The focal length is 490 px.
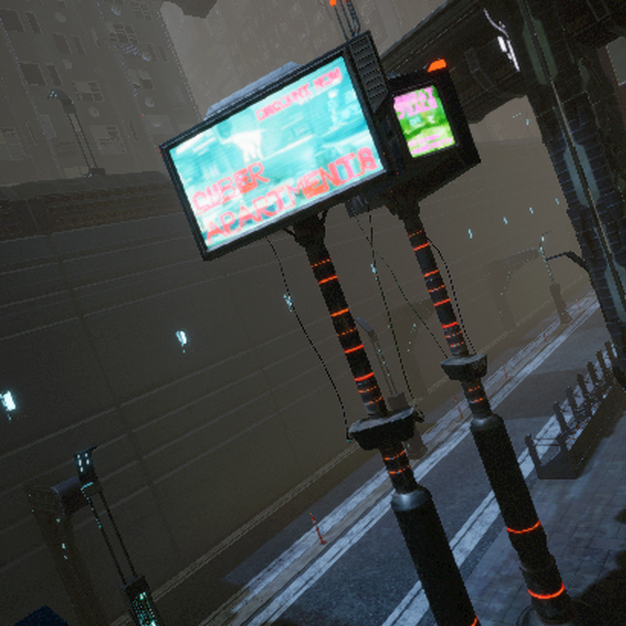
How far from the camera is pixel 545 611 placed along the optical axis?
8.10m

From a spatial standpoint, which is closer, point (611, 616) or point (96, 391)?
point (611, 616)

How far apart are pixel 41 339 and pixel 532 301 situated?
116ft

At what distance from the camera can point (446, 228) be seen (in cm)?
3284

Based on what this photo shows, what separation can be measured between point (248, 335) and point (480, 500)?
35.5 ft

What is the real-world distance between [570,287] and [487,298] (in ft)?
43.1

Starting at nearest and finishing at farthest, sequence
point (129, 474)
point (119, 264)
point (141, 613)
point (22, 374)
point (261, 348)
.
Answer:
point (141, 613), point (22, 374), point (129, 474), point (119, 264), point (261, 348)

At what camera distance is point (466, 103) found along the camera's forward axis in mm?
13367

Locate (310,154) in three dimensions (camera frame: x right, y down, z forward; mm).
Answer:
(-40, -1812, 5754)

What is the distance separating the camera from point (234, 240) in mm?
6068

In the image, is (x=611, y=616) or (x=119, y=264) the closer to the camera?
(x=611, y=616)

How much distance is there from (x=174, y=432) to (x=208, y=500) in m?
2.80

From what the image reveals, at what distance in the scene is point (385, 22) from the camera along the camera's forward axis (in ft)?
184

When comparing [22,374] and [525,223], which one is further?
[525,223]

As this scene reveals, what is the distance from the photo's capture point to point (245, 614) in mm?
12048

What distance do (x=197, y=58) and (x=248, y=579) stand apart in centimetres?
8162

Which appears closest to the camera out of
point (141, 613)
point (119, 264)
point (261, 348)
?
point (141, 613)

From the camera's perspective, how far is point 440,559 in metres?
6.34

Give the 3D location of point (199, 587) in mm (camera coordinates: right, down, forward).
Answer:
(-3476, 8340, 14346)

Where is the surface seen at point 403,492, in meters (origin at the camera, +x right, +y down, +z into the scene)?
(1.20, 2.41, 6.44)

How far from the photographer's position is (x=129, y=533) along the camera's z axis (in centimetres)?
1519

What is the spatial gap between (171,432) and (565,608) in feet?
41.5

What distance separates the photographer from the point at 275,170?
587 centimetres
